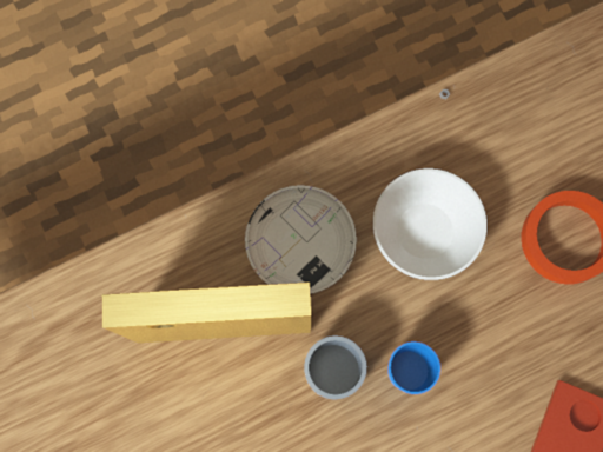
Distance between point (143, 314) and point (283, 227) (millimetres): 239
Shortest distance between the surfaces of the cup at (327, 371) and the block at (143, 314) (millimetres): 16
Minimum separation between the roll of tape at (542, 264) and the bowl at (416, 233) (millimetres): 51
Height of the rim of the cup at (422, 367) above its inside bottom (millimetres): 52
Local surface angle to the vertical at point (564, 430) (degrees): 90
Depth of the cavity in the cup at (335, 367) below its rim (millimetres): 53
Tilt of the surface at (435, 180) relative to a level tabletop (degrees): 59
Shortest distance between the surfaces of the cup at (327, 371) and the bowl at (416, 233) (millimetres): 89
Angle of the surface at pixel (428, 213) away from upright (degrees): 90
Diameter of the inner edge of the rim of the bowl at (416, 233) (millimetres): 113
